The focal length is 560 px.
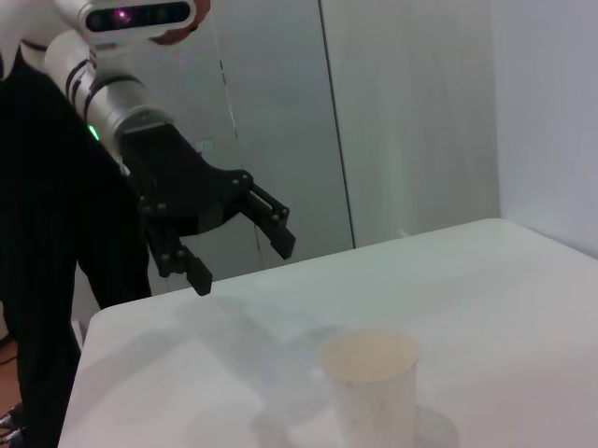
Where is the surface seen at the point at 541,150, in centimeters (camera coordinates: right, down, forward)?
(29.9, -9.5, 72.2)

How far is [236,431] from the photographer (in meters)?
0.467

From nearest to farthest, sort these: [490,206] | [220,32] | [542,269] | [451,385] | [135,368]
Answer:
[451,385]
[135,368]
[542,269]
[490,206]
[220,32]

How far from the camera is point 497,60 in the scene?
768mm

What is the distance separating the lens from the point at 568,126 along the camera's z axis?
26.32 inches

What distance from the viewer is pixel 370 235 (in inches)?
72.08

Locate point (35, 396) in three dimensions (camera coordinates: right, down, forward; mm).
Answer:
(-615, 389, 1300)

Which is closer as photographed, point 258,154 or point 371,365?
point 371,365

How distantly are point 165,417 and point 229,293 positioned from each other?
239 mm

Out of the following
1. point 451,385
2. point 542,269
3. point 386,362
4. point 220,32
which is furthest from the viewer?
point 220,32

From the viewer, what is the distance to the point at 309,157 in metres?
1.906

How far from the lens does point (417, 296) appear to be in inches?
25.43

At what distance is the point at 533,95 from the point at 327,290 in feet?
1.164

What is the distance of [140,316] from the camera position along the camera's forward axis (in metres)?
0.695

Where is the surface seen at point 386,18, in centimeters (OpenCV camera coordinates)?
(19.8, -50.9, 139.5)

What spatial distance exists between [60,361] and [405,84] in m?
1.043

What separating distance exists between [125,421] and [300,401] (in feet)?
0.509

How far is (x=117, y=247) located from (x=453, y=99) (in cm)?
82.4

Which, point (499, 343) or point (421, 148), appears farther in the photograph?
point (421, 148)

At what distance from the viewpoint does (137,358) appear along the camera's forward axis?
60.3cm

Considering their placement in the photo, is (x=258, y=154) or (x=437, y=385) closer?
(x=437, y=385)

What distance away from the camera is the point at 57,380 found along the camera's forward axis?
1311mm

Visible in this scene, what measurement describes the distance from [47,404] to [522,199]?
112.2 cm
